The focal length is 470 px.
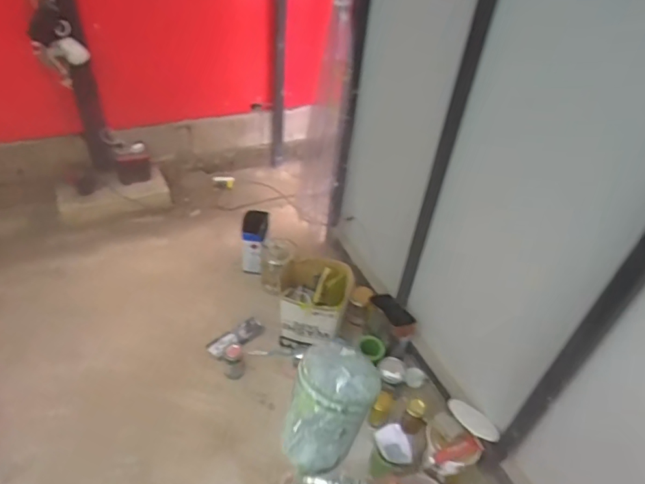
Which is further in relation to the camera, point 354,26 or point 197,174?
point 197,174

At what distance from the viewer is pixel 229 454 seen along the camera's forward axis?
160.4cm

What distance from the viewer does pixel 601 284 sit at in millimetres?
1297

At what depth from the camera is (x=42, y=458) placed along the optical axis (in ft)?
5.028

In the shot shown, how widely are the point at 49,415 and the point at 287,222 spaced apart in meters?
1.316

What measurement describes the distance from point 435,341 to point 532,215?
71.5 cm

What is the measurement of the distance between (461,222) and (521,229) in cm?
15.9

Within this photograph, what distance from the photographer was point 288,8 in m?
2.100

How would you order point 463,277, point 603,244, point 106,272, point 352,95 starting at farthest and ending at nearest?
1. point 106,272
2. point 352,95
3. point 463,277
4. point 603,244

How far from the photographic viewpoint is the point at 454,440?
145.0 centimetres

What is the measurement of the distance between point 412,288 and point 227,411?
2.656 feet

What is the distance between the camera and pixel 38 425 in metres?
1.609

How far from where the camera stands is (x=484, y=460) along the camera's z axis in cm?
149.6

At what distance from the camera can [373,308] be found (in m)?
1.826

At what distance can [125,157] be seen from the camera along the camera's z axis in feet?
7.578

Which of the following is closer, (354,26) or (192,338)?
(354,26)

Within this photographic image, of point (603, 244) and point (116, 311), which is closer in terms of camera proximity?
point (603, 244)

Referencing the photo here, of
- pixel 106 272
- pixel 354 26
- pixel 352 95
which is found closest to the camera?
pixel 354 26

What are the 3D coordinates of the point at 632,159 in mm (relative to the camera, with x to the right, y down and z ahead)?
(641, -170, 980)

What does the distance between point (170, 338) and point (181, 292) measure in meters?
0.227

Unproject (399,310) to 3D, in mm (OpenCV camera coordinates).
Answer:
(298, 265, 1833)

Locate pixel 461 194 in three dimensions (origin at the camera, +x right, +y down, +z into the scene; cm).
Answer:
(35.3, -12.0, 120.6)

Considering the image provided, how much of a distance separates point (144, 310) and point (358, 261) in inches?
37.58
